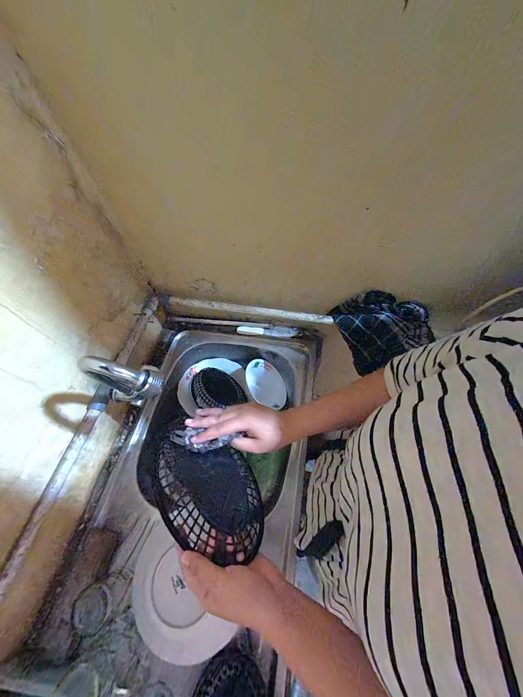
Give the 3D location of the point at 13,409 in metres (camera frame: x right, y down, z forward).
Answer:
(-0.372, 0.092, 0.372)

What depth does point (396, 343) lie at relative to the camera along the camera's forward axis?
0.54 metres

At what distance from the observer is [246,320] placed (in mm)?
735

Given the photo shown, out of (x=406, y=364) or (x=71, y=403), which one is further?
(x=71, y=403)

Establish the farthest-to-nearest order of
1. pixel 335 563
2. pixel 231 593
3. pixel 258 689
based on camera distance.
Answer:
pixel 258 689 > pixel 335 563 > pixel 231 593

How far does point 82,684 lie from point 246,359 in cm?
64.1

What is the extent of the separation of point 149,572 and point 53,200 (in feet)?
2.25

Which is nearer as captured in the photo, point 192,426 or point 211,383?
point 192,426

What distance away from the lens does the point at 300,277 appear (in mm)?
556

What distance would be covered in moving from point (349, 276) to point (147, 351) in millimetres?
563

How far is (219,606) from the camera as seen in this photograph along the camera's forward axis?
27.0cm

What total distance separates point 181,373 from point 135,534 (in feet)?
1.24

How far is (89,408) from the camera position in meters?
0.49

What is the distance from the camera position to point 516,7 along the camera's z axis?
4.79 inches

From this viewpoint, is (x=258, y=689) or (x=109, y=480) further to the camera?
(x=109, y=480)

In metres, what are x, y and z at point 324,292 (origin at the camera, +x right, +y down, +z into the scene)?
(0.147, -0.132, 0.583)

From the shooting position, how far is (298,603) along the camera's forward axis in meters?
0.28

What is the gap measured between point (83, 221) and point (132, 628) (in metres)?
0.71

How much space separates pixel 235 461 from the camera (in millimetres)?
373

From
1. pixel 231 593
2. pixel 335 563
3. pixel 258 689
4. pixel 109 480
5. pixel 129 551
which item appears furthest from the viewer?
pixel 109 480

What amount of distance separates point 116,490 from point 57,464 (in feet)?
0.52

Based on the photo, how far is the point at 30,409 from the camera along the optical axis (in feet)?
1.29

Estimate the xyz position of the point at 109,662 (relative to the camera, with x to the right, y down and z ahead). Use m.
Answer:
(-0.229, 0.473, 0.373)
